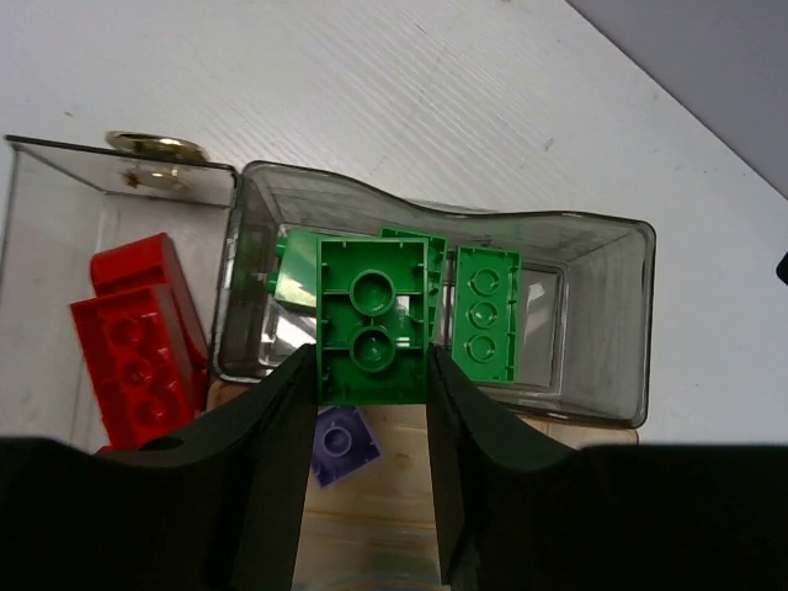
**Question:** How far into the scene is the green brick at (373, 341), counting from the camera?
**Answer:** The camera is separated from the green brick at (373, 341) by 5.6 inches.

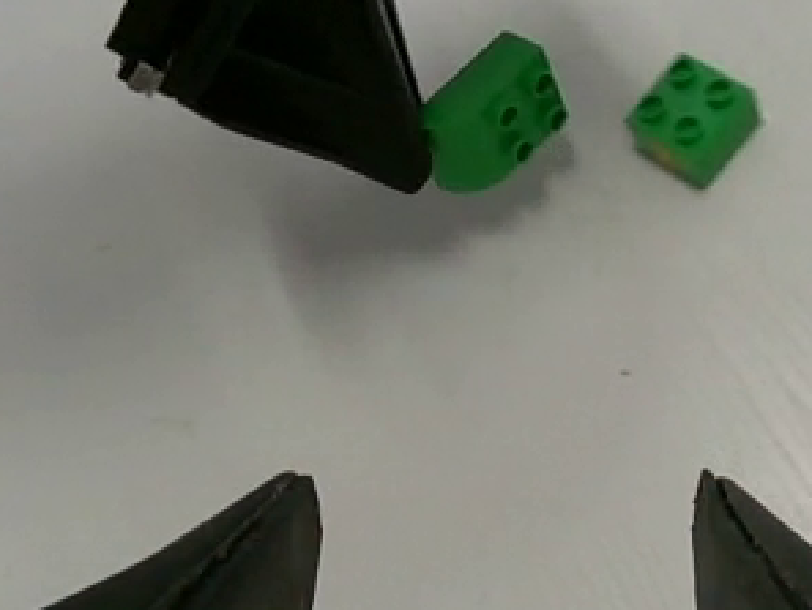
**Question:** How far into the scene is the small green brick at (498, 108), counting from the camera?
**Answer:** The camera is separated from the small green brick at (498, 108) by 13.1 inches.

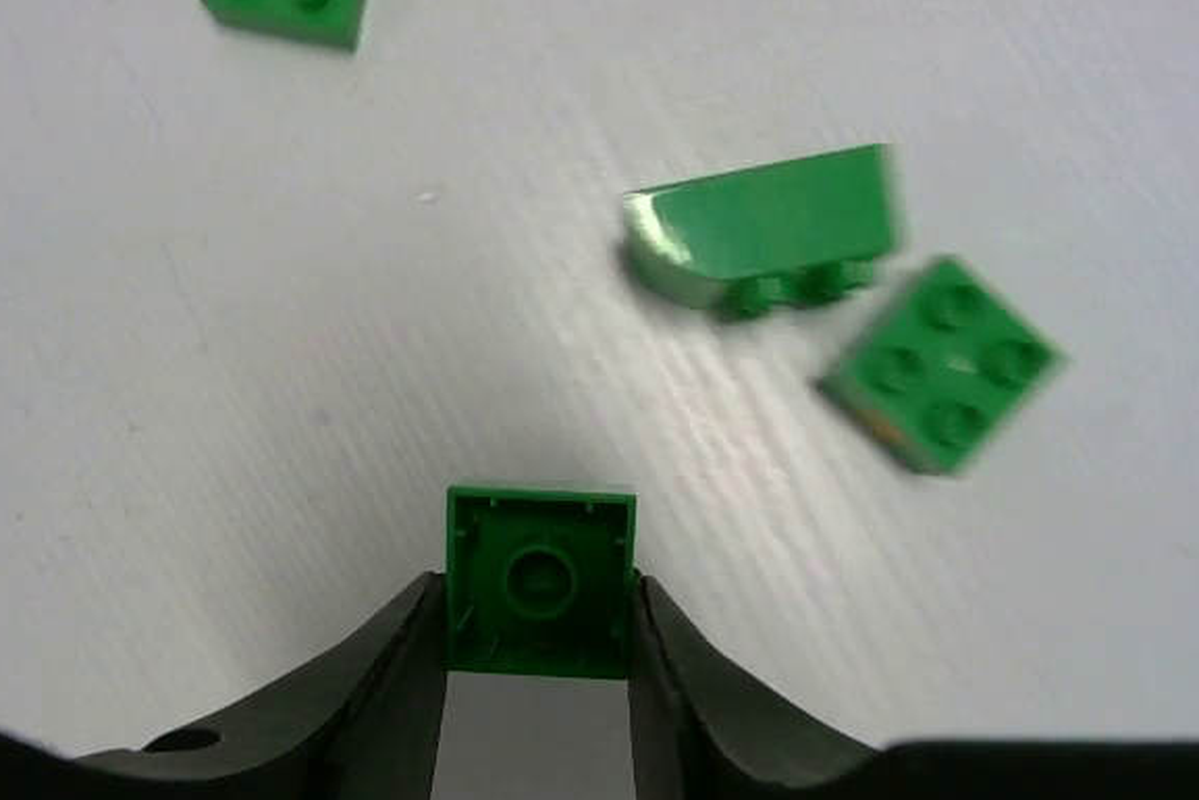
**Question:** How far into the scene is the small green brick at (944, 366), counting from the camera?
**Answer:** The camera is separated from the small green brick at (944, 366) by 6.3 inches.

